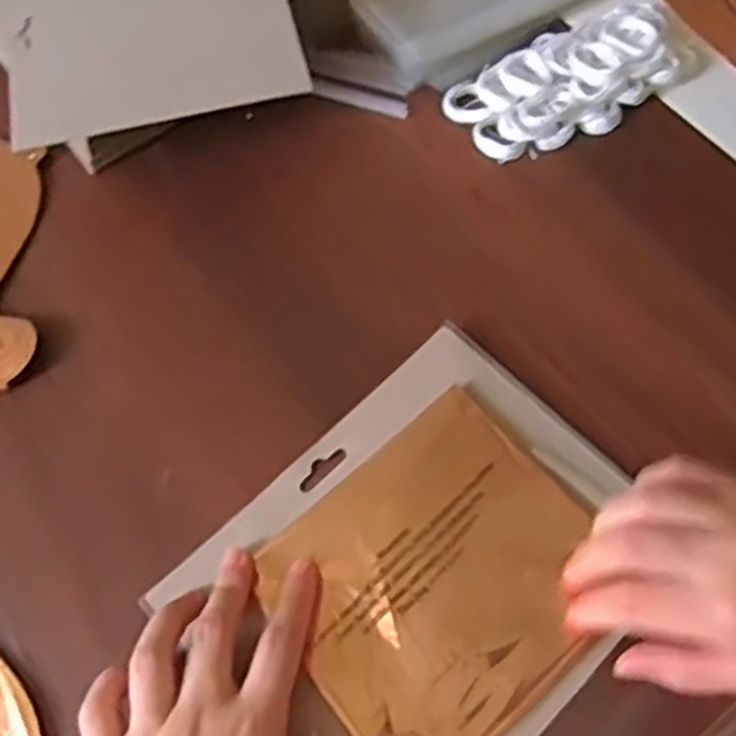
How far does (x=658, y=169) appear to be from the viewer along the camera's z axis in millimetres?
466

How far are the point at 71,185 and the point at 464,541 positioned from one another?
31.8 cm

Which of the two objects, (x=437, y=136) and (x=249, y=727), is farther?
(x=437, y=136)

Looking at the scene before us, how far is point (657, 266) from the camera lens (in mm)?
435

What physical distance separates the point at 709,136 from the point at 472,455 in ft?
0.837

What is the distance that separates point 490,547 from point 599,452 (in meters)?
0.072

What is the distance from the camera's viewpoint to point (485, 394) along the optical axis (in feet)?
1.339

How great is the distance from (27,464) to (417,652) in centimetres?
21.5

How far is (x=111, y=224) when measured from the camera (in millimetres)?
490

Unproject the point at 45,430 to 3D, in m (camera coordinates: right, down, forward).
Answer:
(-0.161, 0.031, 0.435)

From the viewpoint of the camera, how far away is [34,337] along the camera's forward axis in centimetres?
45.7

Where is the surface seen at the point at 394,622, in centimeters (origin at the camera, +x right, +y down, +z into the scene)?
(1.2, 11.0, 36.2)

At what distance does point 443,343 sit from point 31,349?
0.217 metres

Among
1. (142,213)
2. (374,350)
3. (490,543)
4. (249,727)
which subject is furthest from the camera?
(142,213)

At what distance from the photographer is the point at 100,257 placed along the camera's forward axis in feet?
1.572

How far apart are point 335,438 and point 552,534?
116 mm

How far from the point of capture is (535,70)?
0.497 meters

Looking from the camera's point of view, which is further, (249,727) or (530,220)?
(530,220)

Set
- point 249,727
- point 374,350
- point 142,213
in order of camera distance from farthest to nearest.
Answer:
point 142,213 > point 374,350 > point 249,727

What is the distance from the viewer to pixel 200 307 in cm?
45.8

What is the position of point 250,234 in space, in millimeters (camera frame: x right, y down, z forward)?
(-66, -76, 478)

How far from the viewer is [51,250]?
1.589ft

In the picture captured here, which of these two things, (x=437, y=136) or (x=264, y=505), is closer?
(x=264, y=505)
